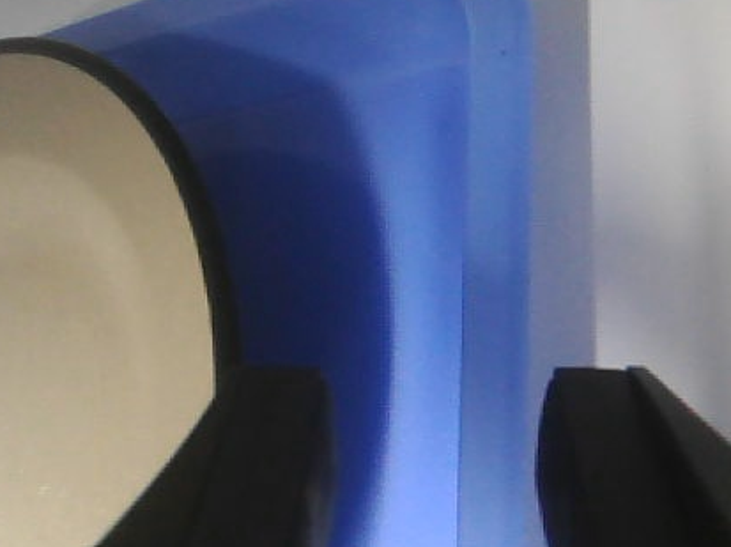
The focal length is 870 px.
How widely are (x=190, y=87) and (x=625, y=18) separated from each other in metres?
0.129

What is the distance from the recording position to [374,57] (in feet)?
0.760

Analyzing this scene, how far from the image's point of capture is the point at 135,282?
0.227m

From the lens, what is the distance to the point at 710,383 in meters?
0.178

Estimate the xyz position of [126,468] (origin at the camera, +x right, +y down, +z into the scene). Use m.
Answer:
(-0.058, 0.048, 0.227)

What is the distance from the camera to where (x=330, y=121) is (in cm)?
24.4

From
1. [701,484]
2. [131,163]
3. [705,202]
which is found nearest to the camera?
[701,484]

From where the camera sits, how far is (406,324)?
0.222 meters

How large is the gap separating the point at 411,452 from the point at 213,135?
0.117 m

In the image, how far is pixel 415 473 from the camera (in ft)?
0.706

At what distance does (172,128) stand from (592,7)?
0.106 m

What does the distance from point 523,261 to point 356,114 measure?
0.083m

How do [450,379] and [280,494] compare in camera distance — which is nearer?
[280,494]

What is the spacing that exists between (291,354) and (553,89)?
97 mm

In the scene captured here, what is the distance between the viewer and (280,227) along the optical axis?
0.251 m

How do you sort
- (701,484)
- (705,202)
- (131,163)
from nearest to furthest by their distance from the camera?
(701,484) < (705,202) < (131,163)

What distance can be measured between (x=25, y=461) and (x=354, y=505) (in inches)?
3.74

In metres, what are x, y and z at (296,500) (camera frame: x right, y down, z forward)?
(-0.006, 0.021, 0.084)

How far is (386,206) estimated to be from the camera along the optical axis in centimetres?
22.9

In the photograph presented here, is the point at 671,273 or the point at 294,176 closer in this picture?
the point at 671,273

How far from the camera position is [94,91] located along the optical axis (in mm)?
227

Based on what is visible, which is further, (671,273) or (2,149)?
(2,149)

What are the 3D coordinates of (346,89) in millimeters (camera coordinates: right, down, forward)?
(-6, -51, 241)
